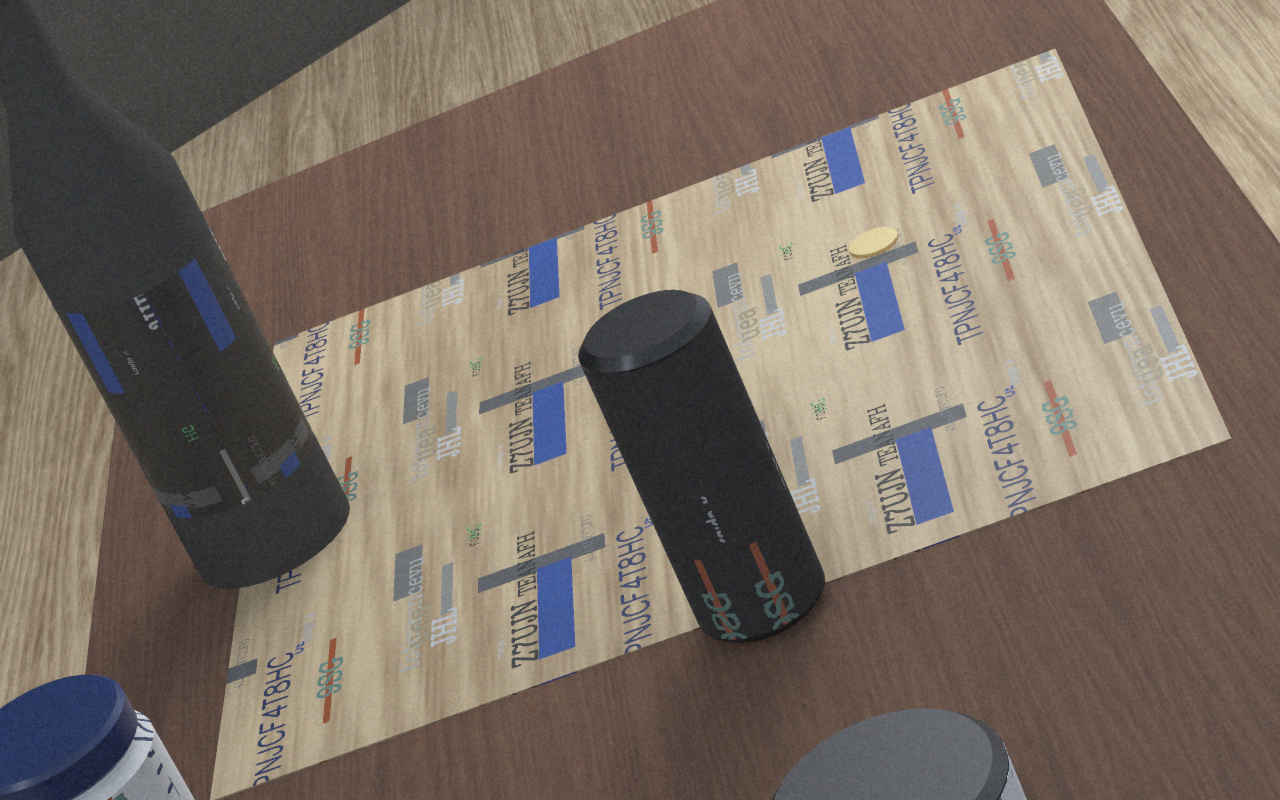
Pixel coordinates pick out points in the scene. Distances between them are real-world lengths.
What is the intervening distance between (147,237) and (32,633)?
5.179 ft

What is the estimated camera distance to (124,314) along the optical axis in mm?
1299

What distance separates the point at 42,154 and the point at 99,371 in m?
0.102

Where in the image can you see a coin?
(873, 242)

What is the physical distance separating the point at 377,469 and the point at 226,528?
0.093 m

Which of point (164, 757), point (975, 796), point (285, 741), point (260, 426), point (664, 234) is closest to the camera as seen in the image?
point (975, 796)

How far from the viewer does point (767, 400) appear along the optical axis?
1.330 meters

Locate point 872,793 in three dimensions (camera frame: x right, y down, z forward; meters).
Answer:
(0.077, 0.130, 1.000)

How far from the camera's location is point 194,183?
11.970 feet

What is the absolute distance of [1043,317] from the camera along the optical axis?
1299mm

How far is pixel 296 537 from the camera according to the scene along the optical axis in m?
1.360

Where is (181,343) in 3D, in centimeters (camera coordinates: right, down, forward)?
(-19.8, -2.4, 130.9)

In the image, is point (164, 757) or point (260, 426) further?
point (260, 426)

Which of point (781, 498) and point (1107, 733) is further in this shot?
point (781, 498)

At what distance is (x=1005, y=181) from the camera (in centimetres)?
142.3

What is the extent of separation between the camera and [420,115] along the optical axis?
139.95 inches

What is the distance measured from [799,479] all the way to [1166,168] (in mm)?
248

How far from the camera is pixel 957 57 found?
1.566 meters
